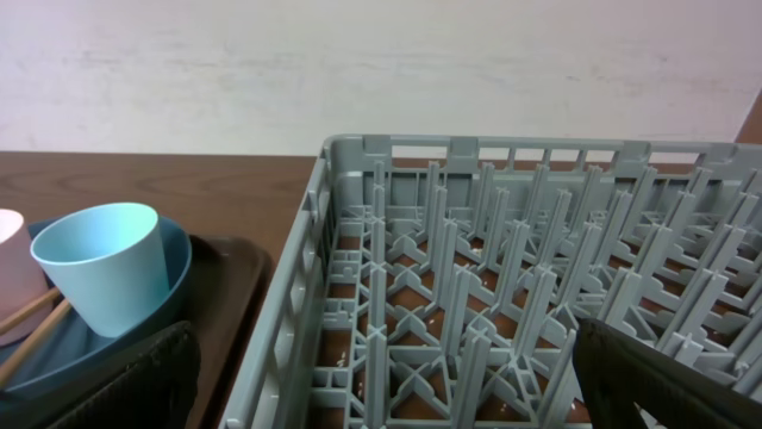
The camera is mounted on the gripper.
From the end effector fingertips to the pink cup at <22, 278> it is 31.2cm.
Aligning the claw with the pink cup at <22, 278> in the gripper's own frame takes 25.6cm left and 8.6cm down.
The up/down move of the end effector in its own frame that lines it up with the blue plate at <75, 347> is 13.9cm down.
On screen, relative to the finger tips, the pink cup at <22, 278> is higher.
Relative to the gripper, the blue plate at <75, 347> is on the left.
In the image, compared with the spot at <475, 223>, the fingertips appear lower.
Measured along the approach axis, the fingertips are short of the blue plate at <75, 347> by 14.5cm.
